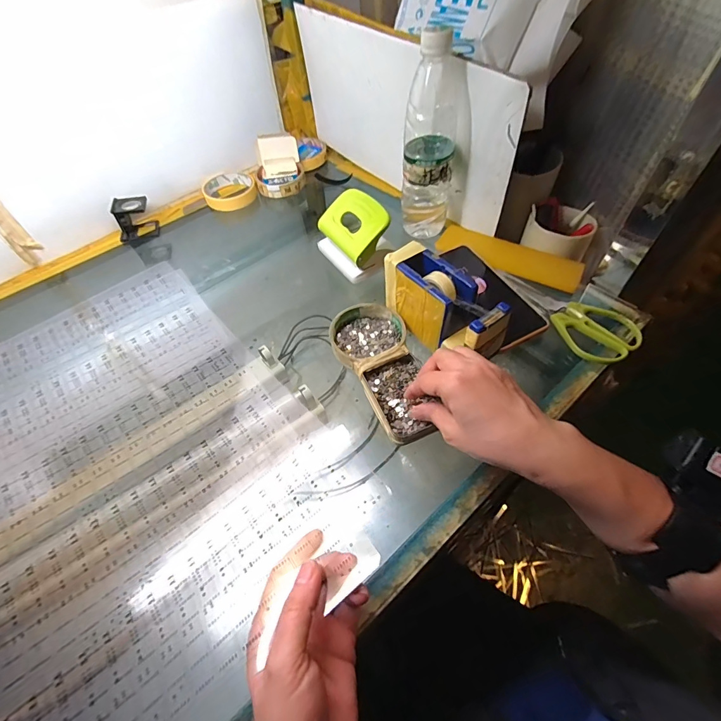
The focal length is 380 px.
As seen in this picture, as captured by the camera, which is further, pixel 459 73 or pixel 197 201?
pixel 197 201

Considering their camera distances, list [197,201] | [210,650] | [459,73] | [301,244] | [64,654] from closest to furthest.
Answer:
[210,650]
[64,654]
[459,73]
[197,201]
[301,244]

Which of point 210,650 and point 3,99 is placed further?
point 3,99

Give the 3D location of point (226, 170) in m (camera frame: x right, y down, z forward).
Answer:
(-0.235, -0.333, 0.672)

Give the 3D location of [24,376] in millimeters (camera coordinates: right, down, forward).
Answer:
(-390, 18, 444)

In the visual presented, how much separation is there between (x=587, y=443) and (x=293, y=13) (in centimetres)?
72.0

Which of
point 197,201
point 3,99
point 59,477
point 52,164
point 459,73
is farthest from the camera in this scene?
point 197,201

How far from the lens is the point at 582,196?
0.53m

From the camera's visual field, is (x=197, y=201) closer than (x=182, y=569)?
No

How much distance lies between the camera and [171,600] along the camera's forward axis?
286 mm

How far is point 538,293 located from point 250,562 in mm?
427

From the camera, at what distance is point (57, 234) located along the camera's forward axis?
22.09 inches

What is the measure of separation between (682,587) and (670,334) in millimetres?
1643

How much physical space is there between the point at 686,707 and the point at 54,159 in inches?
32.31

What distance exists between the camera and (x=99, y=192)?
22.66 inches

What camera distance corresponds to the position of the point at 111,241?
1.957 feet

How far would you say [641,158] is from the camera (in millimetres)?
441

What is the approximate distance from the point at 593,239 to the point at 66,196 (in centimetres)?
73.9

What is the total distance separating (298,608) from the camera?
9.27 inches

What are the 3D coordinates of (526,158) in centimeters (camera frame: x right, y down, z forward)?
(24.0, -29.2, 55.3)

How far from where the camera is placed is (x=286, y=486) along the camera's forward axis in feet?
1.03

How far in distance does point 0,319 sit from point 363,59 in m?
0.64

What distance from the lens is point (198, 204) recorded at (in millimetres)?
653
